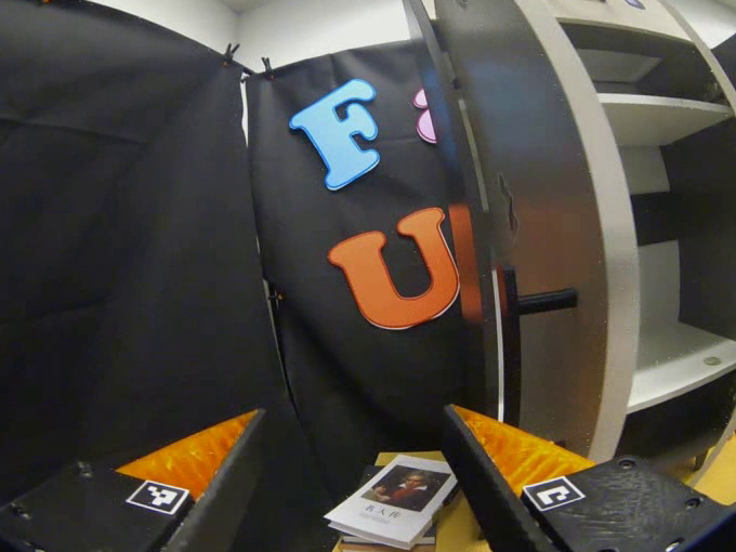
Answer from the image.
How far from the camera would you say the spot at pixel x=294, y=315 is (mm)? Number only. 914
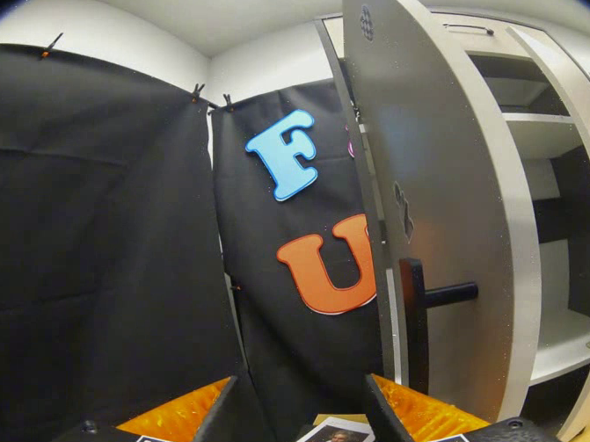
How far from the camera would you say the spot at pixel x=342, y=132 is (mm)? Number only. 890
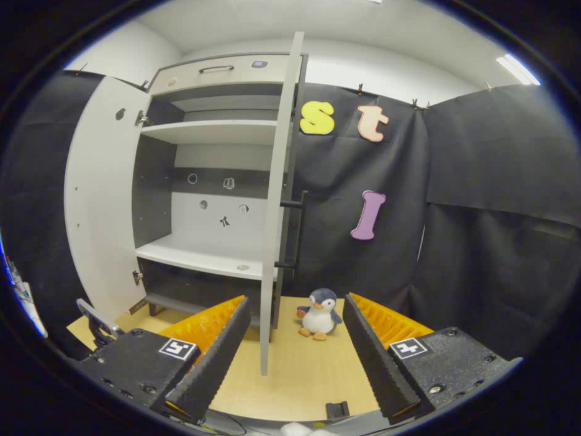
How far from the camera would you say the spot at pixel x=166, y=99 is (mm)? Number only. 447
